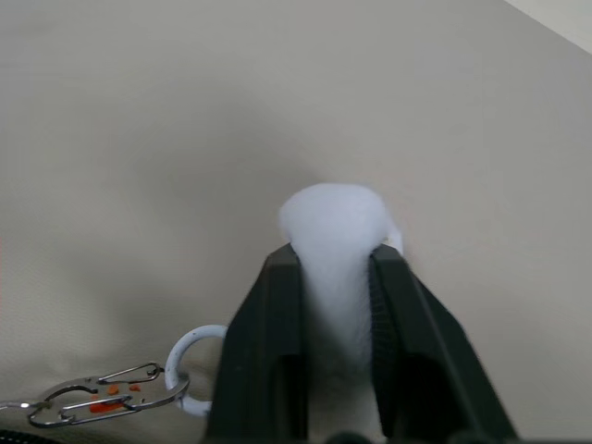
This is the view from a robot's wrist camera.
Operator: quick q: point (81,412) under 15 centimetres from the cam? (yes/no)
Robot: Yes.
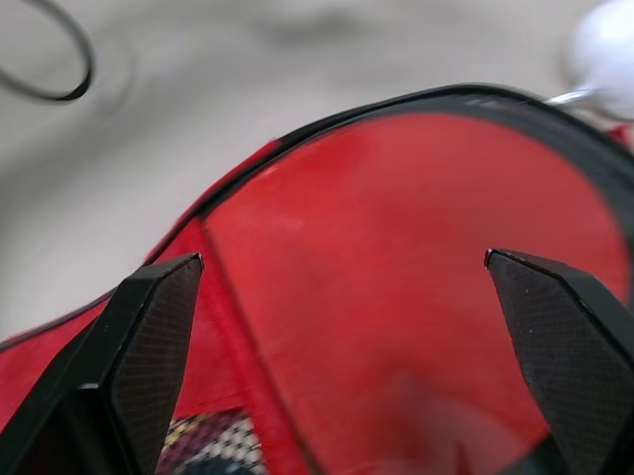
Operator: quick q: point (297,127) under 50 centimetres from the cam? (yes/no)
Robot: Yes.
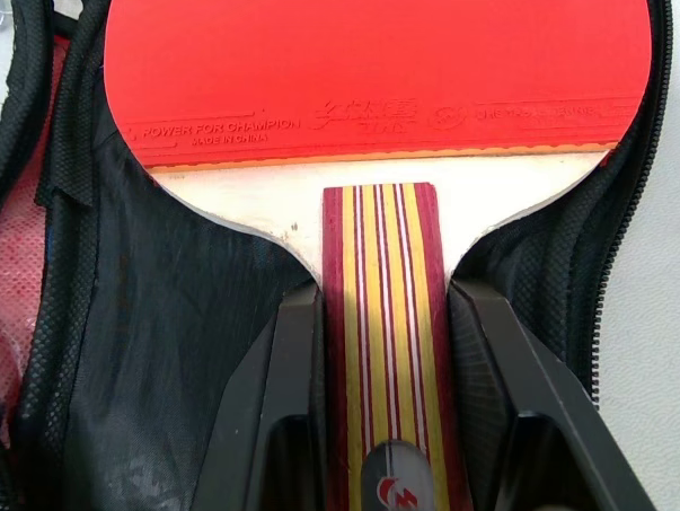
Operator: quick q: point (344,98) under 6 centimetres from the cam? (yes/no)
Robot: No.
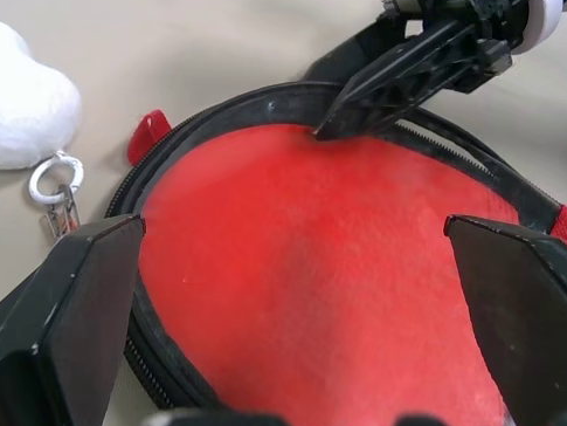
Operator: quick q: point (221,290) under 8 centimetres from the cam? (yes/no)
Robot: No.
